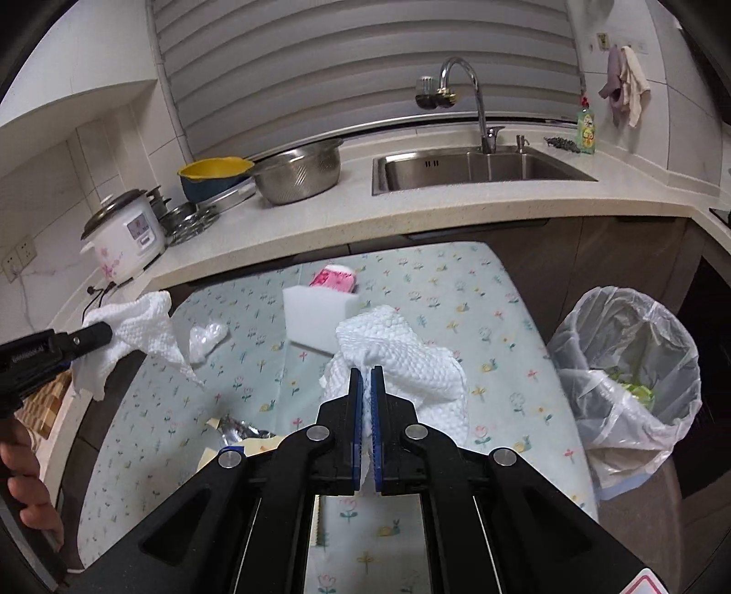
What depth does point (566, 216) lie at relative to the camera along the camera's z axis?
440 millimetres

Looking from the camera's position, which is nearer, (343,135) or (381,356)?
(381,356)

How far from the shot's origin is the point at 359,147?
0.887 meters

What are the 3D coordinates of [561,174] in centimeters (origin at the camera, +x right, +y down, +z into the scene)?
(54.5, -37.1, 59.1)

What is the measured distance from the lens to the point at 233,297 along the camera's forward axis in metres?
0.525

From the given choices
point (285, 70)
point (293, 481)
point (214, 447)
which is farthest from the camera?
point (285, 70)

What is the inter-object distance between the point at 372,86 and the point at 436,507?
109.0 centimetres

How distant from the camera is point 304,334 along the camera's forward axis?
348 mm

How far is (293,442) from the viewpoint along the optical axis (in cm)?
7.4

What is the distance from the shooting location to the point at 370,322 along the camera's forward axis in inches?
6.41

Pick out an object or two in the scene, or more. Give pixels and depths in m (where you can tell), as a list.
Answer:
- sink (484, 167): 0.807 m
- pink packet (334, 278): 0.403 m
- white sponge block (320, 315): 0.325 m
- clear plastic bag (626, 366)

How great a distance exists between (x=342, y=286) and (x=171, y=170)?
1.103 meters

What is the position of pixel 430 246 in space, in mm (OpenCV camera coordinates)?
(113, -108, 490)

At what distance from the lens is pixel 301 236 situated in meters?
0.501

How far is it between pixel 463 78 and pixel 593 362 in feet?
3.232

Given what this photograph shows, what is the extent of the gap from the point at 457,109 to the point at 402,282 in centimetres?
83.5

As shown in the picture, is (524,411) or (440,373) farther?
(524,411)

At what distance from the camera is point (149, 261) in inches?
24.57
